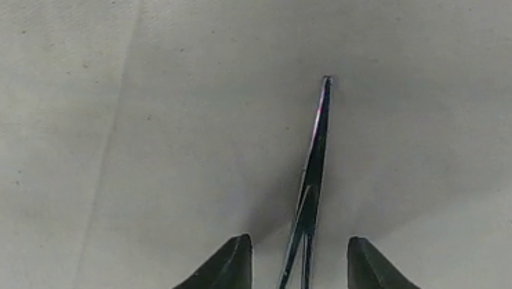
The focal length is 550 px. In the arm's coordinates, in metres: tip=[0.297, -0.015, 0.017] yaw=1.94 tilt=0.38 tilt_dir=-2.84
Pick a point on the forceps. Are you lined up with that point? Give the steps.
Forceps: pixel (309, 191)
Spot straight below the gripper: (298, 239)
Gap right in the picture ≈ 0.003 m
Gap up in the picture ≈ 0.016 m
Picture right, in the arm's axes = (cos(yaw), sin(yaw)) = (cos(1.94), sin(1.94)) = (-0.361, 0.933)
Picture up, in the arm's axes = (-sin(yaw), cos(yaw)) = (-0.933, -0.361)
Move = gap right · picture right + gap up · picture up = 0.003 · (-0.361, 0.933) + 0.016 · (-0.933, -0.361) = (-0.016, -0.003) m
Target = tip + move = (0.297, -0.015) + (-0.016, -0.003) = (0.281, -0.018) m
Distance to move = √((-0.016)² + (-0.003)²) = 0.016 m
Lined up (within 0.02 m)? 0.016 < 0.02, so yes
